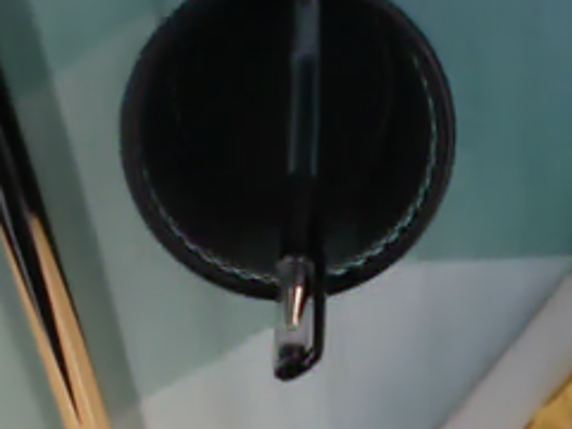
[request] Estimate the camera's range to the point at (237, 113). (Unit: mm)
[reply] Approx. 378 millimetres.
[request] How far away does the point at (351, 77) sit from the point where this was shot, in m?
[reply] Approx. 0.378 metres.
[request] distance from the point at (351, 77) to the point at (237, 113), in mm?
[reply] Approx. 42 millimetres.
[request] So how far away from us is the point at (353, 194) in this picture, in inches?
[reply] Approx. 15.1 inches.
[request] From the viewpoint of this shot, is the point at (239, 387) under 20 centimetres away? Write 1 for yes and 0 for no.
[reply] 0
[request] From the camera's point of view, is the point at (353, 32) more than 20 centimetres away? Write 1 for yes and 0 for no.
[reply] 1
